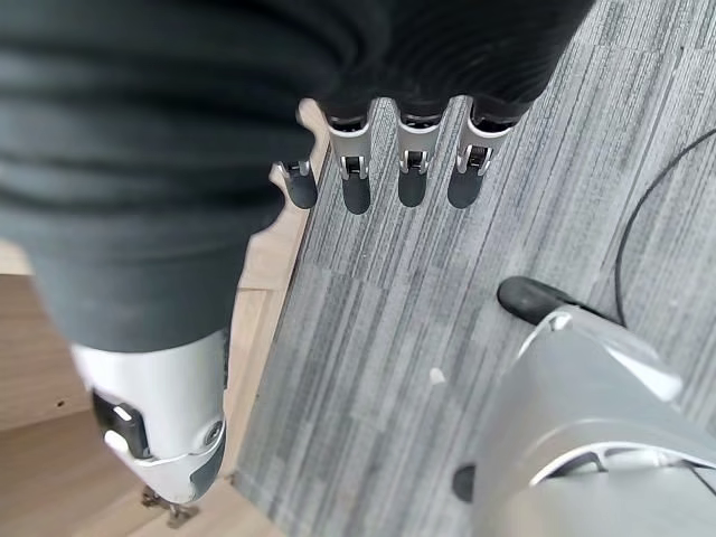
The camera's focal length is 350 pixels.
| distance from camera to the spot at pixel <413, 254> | 64 centimetres |
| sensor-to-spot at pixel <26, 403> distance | 64 centimetres |
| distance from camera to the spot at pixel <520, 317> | 57 centimetres |
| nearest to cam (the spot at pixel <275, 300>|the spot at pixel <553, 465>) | The spot at pixel <553, 465> |
